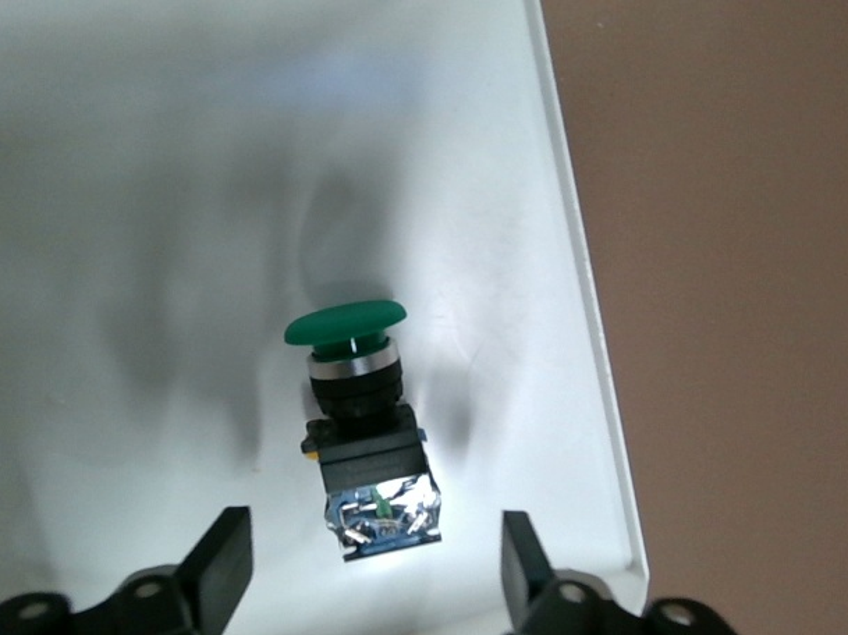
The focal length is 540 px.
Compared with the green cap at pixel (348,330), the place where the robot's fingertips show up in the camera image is lower.
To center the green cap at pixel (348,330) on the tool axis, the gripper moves 10 millimeters left and 60 millimeters up.
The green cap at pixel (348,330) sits 63 millimeters from the gripper's fingertips.
